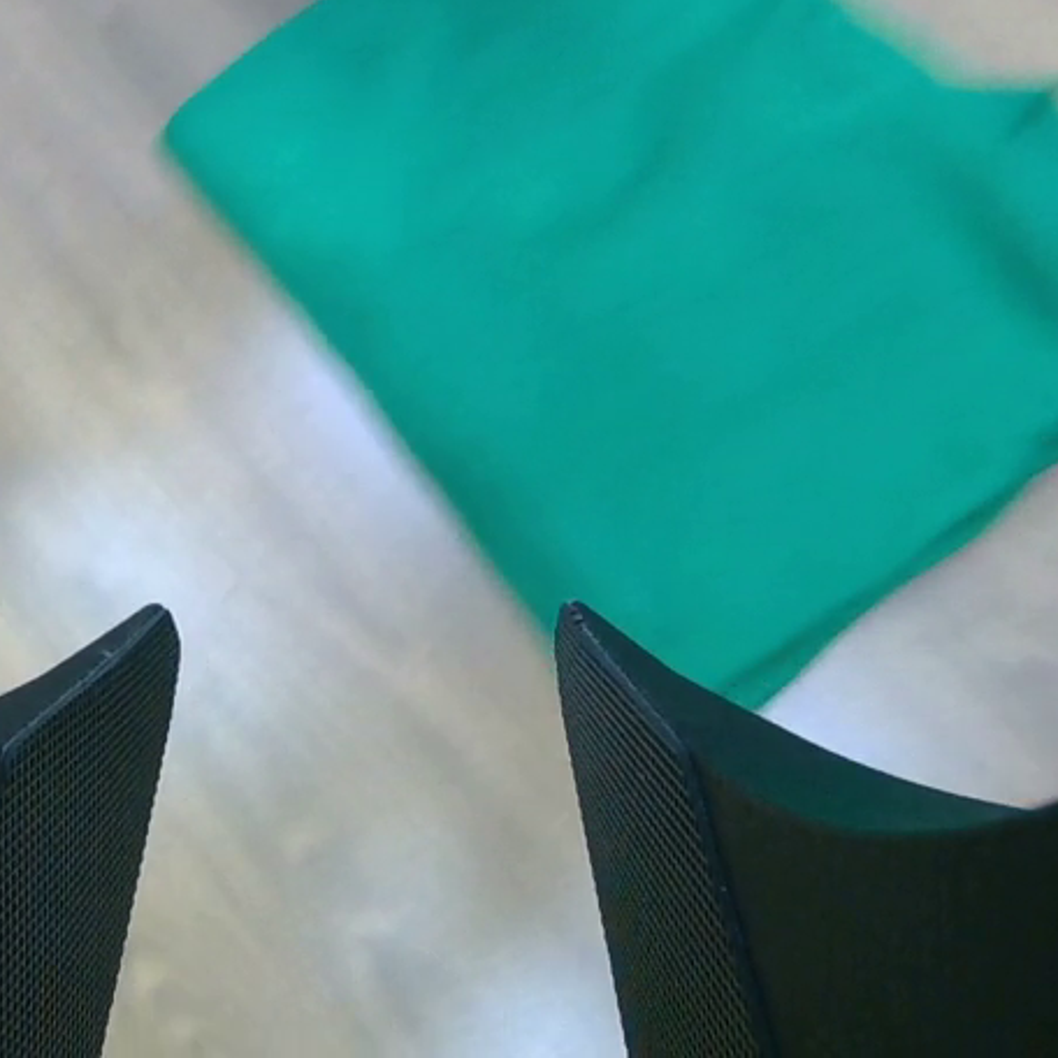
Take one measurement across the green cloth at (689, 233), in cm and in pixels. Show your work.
Actual size ≈ 20.2 cm
Edge pixels: (414, 449), (909, 61)
Size in the image = √((909 - 414)² + (449 - 61)²) = 629 px
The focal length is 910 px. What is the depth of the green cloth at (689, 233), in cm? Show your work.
Depth = focal length · actual size / size in the image = 910 · 20.2 / 629 = 29.2 cm
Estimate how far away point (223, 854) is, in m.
0.302
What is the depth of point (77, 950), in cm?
10.3
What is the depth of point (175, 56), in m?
0.348
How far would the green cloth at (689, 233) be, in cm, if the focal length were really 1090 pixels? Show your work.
Depth = focal length · actual size / size in the image = 1090 · 20.2 / 629 = 35.0 cm
